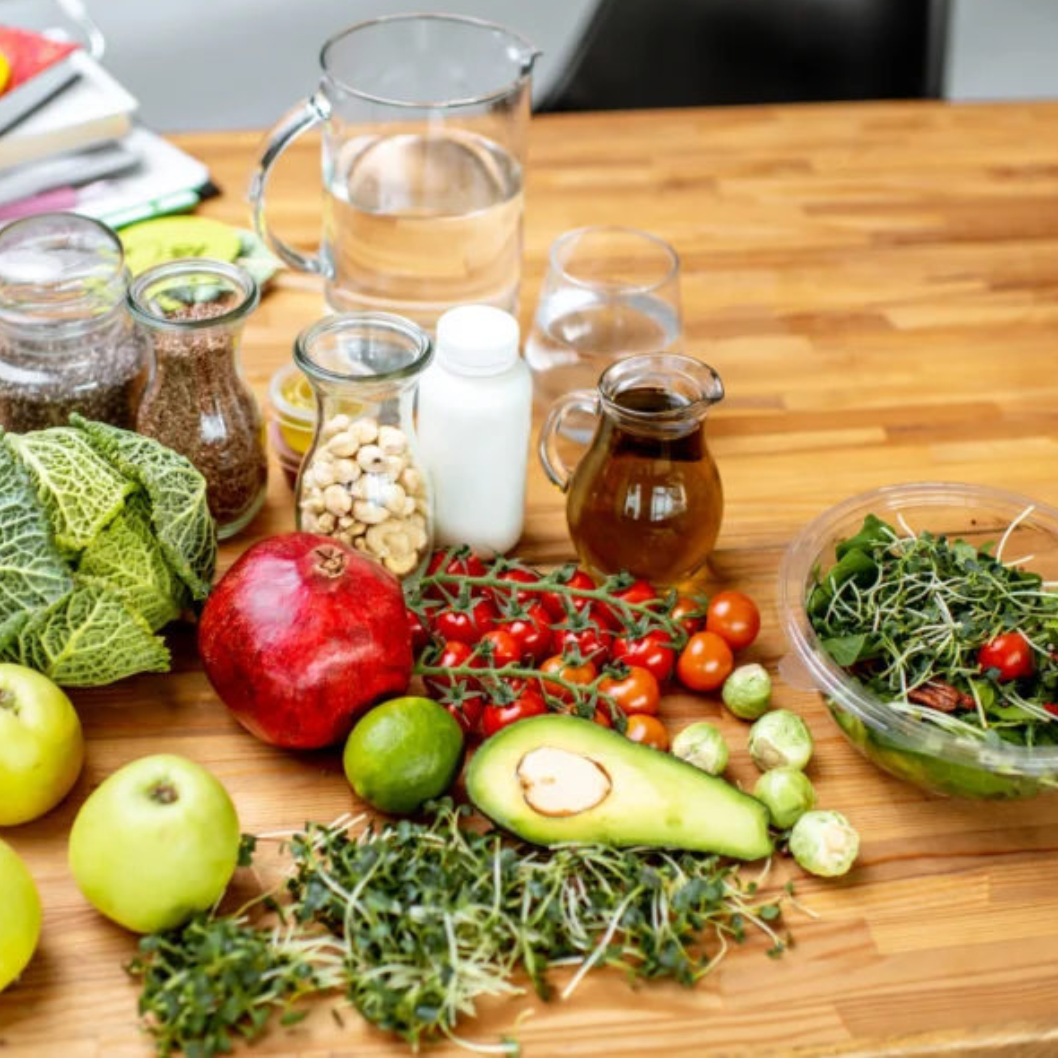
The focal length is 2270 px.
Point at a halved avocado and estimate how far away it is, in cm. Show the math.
Pixel: (610, 791)
Edges: (470, 761), (768, 827)
Size in pixels = √((768 − 470)² + (827 − 761)²) = 305 px
Physical size ≈ 13.6 cm
Depth = focal length × physical size ÷ size in pixels = 2270 × 13.6 ÷ 305 = 101.2 cm
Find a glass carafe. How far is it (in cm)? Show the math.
Pixel: (415, 164)
Edges: (393, 311), (433, 13)
Size in pixels = √((433 − 393)² + (311 − 13)²) = 301 px
Physical size ≈ 16.7 cm
Depth = focal length × physical size ÷ size in pixels = 2270 × 16.7 ÷ 301 = 125.9 cm
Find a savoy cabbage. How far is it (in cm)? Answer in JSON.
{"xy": [61, 551], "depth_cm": 106.2}
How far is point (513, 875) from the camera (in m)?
0.988
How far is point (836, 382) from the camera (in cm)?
133.7
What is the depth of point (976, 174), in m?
1.554
